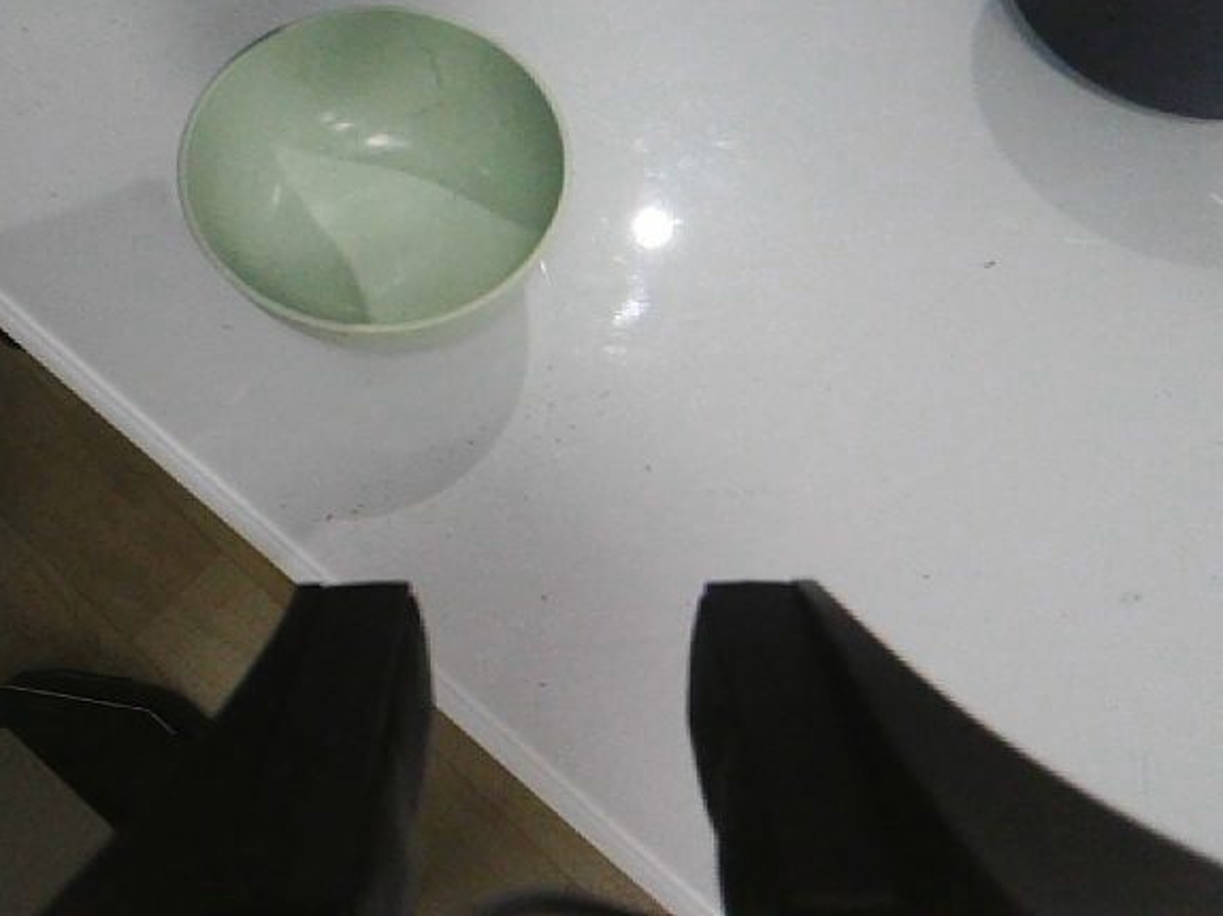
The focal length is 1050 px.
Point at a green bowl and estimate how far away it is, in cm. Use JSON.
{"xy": [373, 180], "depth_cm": 41.3}
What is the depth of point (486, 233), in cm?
40.3
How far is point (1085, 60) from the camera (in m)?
0.459
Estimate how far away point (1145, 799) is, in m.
0.349
